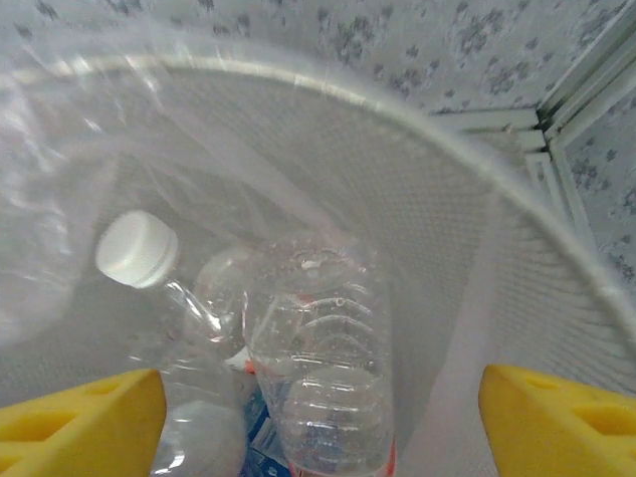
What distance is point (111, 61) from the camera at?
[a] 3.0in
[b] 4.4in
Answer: b
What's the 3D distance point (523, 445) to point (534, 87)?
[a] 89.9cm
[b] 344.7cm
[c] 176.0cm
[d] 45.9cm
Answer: d
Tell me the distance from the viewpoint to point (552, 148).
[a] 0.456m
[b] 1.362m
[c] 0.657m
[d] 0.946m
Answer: a
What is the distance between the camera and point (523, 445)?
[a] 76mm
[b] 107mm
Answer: a
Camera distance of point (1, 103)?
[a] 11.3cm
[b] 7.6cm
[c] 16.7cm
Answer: a
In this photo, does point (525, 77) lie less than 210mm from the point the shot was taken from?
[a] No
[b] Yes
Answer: a
